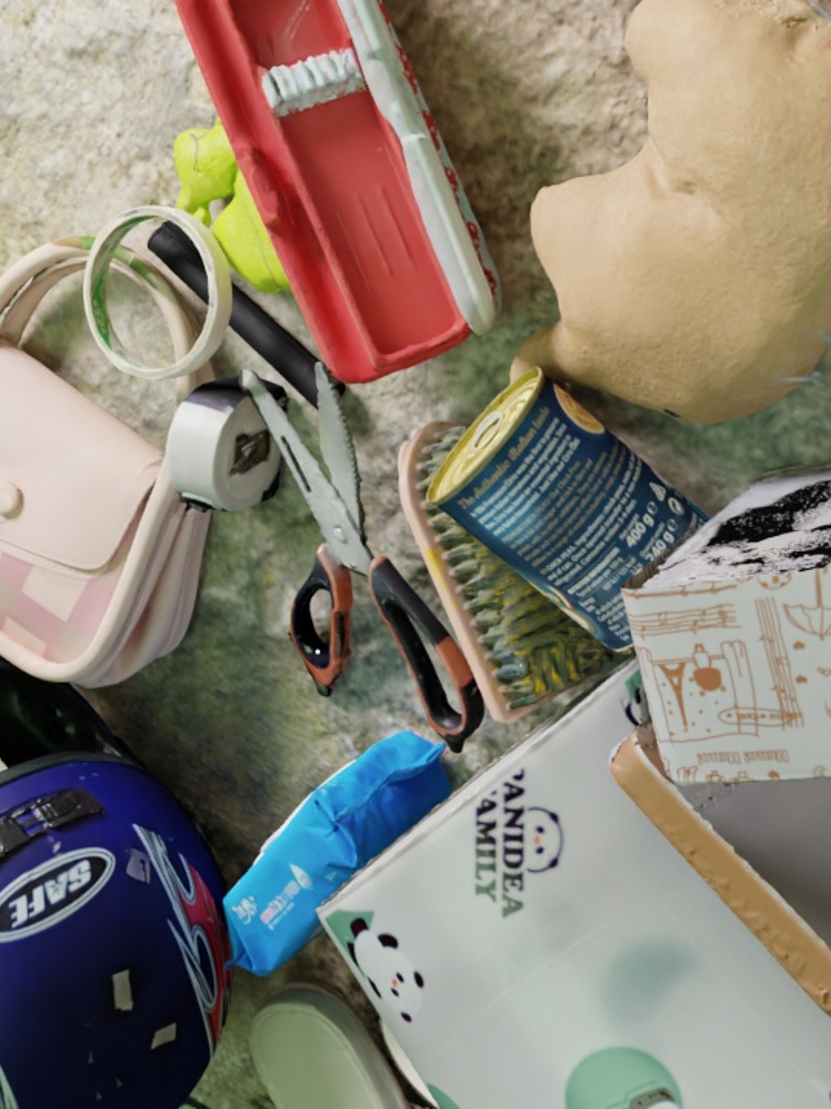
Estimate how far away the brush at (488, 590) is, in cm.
68.3
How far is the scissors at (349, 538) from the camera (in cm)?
71.3
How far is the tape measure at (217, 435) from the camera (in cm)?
72.9
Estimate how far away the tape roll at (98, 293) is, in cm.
71.0
